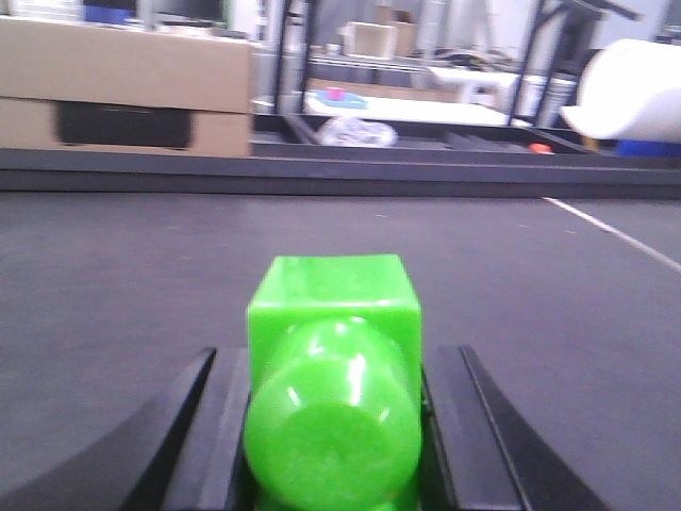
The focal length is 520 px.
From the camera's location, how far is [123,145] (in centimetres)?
94.7

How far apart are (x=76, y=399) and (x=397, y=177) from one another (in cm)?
76.0

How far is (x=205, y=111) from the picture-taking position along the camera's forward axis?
3.172ft

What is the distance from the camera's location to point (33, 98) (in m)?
0.878

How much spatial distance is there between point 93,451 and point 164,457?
11 millimetres

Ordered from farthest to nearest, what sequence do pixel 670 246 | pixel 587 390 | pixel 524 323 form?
pixel 670 246 → pixel 524 323 → pixel 587 390

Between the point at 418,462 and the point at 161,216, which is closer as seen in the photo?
the point at 418,462

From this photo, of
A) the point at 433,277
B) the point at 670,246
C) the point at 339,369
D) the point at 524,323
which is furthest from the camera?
the point at 670,246

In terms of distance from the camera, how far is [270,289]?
111mm

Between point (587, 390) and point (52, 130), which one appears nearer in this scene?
point (587, 390)

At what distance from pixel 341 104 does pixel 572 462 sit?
1.917 m

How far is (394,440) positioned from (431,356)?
0.023 m

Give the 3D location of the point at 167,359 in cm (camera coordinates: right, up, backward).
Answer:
(-17.3, -13.7, -57.0)

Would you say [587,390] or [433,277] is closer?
[587,390]

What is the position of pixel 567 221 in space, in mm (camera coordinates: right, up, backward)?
(508, 22, -1122)

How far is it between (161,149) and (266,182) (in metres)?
0.202

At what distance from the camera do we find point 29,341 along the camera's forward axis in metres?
0.572

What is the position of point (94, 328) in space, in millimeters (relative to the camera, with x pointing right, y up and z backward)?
(-267, -110, -604)

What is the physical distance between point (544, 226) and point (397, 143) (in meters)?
0.952

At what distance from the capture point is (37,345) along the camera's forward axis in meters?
0.566

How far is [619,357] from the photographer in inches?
26.72

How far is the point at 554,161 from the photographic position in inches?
55.82

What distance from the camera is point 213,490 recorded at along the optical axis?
0.080 m
